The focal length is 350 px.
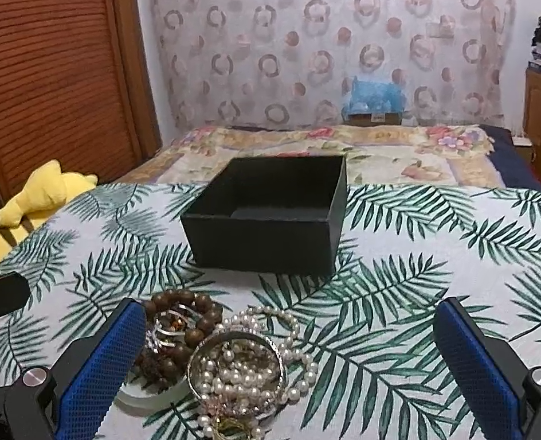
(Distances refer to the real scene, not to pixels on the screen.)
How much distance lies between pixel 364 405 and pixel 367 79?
2.10 m

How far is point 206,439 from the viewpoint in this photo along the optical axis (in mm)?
180

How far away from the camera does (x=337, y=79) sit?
2.02m

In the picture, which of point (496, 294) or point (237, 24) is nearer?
point (496, 294)

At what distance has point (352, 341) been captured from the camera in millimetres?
229

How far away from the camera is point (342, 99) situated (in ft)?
6.81

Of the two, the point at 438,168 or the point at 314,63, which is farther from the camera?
the point at 314,63

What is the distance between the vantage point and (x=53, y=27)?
91.1cm

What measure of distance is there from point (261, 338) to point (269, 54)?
212.6 centimetres

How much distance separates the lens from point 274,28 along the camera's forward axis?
1.94 m

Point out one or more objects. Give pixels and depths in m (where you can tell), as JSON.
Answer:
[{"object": "slatted wooden wardrobe", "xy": [5, 35]}, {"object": "shiny metal bangle", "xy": [198, 359]}, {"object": "small gold ring", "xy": [231, 429]}, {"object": "square black box", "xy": [264, 241], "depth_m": 0.284}]

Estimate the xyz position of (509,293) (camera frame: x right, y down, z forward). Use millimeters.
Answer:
(188, 61, 229)

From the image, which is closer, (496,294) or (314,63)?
(496,294)

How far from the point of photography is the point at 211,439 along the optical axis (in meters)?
0.18

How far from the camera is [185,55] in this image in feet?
7.10

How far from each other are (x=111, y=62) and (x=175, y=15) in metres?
1.07

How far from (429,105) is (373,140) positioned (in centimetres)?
87.7

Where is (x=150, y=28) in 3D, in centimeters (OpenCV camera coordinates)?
(-86.2, -132.4, 211.3)
